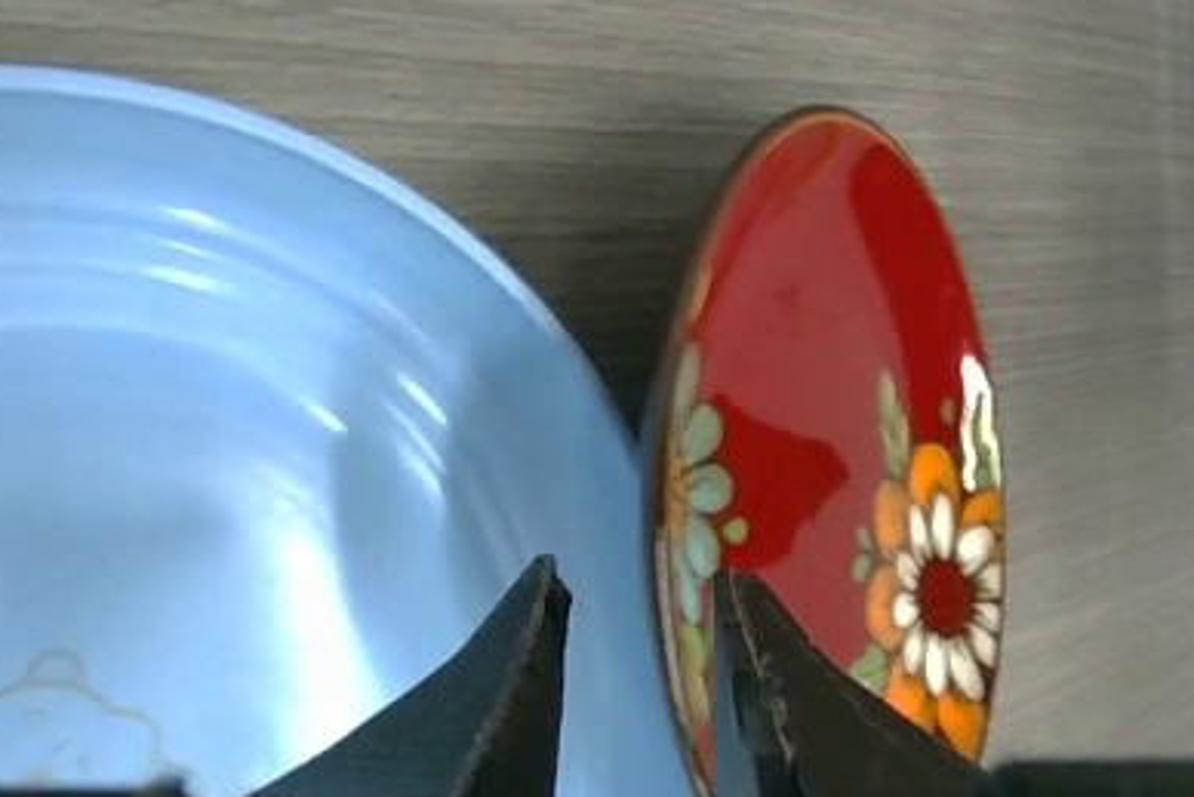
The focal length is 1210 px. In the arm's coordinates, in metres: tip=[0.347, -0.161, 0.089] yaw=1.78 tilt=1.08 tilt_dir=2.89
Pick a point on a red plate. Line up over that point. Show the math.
Red plate: pixel (829, 460)
Spot straight below the gripper: (377, 555)
Error right in the image ≈ 0.095 m
Error up in the image ≈ 0.017 m
Image right, in the arm's axes = (cos(yaw), sin(yaw)) = (cos(1.78), sin(1.78)) = (-0.208, 0.978)
Image up, in the arm's axes = (-sin(yaw), cos(yaw)) = (-0.978, -0.208)
Move = error right × image right + error up × image up = 0.095 × (-0.208, 0.978) + 0.017 × (-0.978, -0.208) = (-0.036, 0.089) m
Target = tip + move = (0.347, -0.161) + (-0.036, 0.089) = (0.311, -0.072) m
Distance to move = √((-0.036)² + 0.089²) = 0.096 m
Lined up to begin with (within 0.02 m)? 0.096 ≥ 0.02, so no
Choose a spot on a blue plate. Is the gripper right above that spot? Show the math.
Blue plate: pixel (124, 438)
Spot straight below the gripper: (377, 555)
Error right in the image ≈ -0.041 m
Error up in the image ≈ 0.019 m
Image right, in the arm's axes = (cos(yaw), sin(yaw)) = (cos(1.78), sin(1.78)) = (-0.208, 0.978)
Image up, in the arm's axes = (-sin(yaw), cos(yaw)) = (-0.978, -0.208)
Move = error right × image right + error up × image up = -0.041 × (-0.208, 0.978) + 0.019 × (-0.978, -0.208) = (-0.010, -0.044) m
Target = tip + move = (0.347, -0.161) + (-0.010, -0.044) = (0.337, -0.205) m
Distance to move = √((-0.010)² + (-0.044)²) = 0.045 m
Lined up (within 0.02 m)? 0.045 ≥ 0.02, so no
